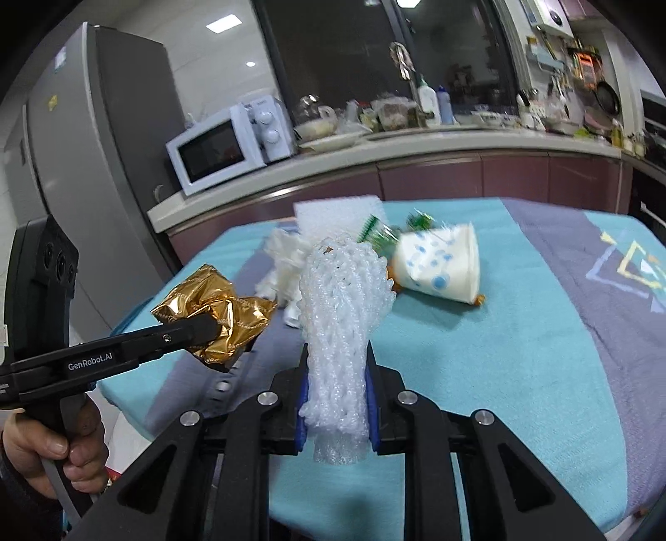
Input: Checking: how far is the kitchen counter seen at <416, 146> from my camera right now?
Output: About 57.8 cm.
Input: the foam sheet seen at <337, 217> further from lens than the microwave seen at <233, 142>
Write 1 for yes and 0 for no.
Output: 0
Input: Work out how far the foam sheet seen at <337, 217> is from the microwave seen at <233, 142>.
Output: My estimate is 64.6 cm.
Input: farther from camera: the point at <241, 276> or the point at <413, 320>?
Output: The point at <241, 276> is the farther one.
Input: How far away does the point at <125, 185> sit from the point where this was shot?
Output: It's roughly 55.7 cm from the lens.
